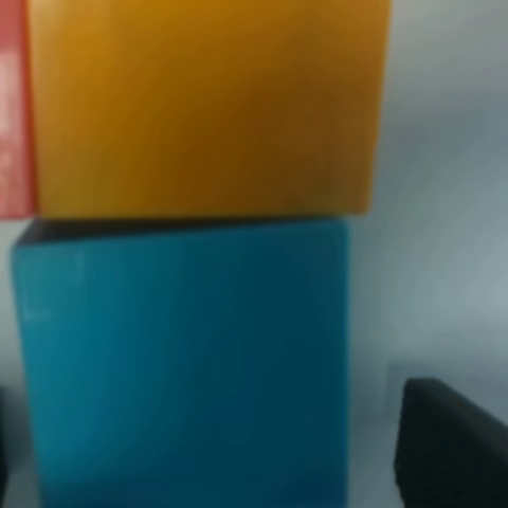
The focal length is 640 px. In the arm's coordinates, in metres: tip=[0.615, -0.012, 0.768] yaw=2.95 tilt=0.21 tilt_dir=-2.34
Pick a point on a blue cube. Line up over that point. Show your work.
Blue cube: at (185, 360)
Going straight down, the gripper lands at: (184, 415)
Offset right in the image ≈ -0.004 m
Offset up in the image ≈ 0.021 m
Image right, in the arm's axes = (cos(yaw), sin(yaw)) = (cos(2.95), sin(2.95)) = (-0.982, 0.190)
Image up, in the arm's axes = (-sin(yaw), cos(yaw)) = (-0.190, -0.982)
Move = offset right × image right + offset up × image up = -0.004 × (-0.982, 0.190) + 0.021 × (-0.190, -0.982) = (0.000, -0.021) m
Target = tip + move = (0.615, -0.012) + (0.000, -0.021) = (0.615, -0.033) m
Distance to move = √(0.000² + (-0.021)²) = 0.021 m
Lined up before the move (within 0.02 m)? 0.021 ≥ 0.02, so no
